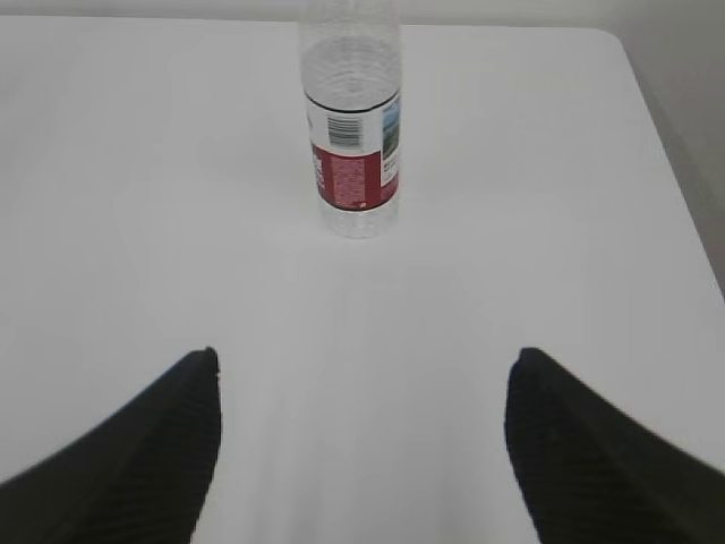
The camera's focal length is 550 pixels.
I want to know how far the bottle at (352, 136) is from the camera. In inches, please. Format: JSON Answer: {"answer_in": 13.8}
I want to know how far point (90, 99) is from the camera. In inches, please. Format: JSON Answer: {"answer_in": 21.2}
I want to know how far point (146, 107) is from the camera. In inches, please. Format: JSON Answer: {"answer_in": 21.0}
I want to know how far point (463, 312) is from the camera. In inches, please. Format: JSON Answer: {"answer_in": 15.4}
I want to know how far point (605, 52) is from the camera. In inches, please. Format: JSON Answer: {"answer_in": 22.9}
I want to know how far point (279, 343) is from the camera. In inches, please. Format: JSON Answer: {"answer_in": 14.8}
